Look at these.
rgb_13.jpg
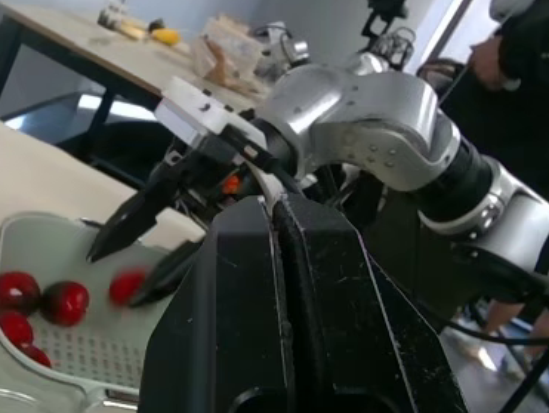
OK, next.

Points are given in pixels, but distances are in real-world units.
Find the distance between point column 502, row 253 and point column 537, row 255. 2.5 cm
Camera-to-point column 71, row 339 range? 35.9 cm
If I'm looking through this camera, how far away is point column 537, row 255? 41.7 cm
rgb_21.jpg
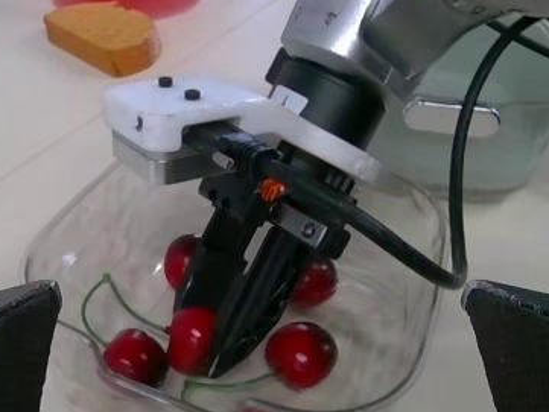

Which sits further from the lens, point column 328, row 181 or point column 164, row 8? Point column 164, row 8
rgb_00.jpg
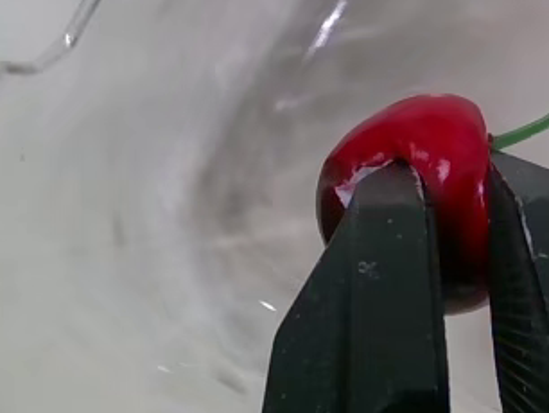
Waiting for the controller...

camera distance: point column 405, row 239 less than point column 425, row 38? Yes
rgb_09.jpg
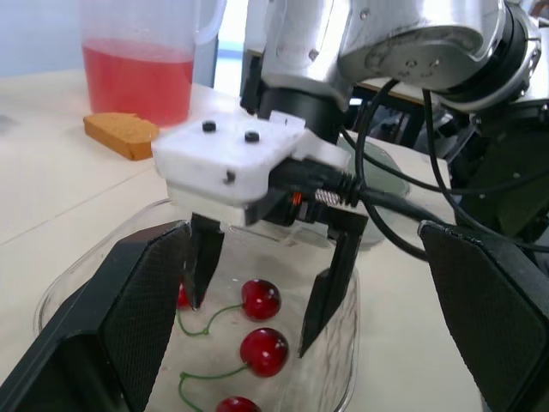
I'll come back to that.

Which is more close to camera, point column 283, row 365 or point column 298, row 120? Point column 298, row 120
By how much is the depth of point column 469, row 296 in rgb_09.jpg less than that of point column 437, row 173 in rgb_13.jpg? 30.9 cm
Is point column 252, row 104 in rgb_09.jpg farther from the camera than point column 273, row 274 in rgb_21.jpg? No
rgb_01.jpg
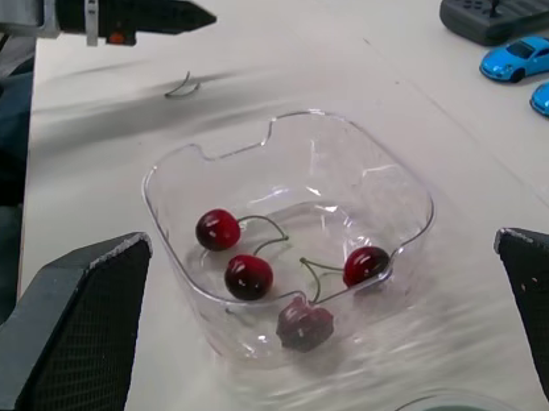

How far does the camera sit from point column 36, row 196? 44.7 cm
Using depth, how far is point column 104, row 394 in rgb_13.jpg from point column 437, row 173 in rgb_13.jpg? 24.4 cm
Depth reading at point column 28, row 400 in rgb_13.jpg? 25.5 cm
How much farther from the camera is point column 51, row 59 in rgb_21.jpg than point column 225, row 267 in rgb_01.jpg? 15.3 cm
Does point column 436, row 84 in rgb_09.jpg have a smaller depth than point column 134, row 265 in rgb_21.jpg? Yes
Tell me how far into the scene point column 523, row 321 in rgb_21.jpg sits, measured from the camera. 8.7 cm
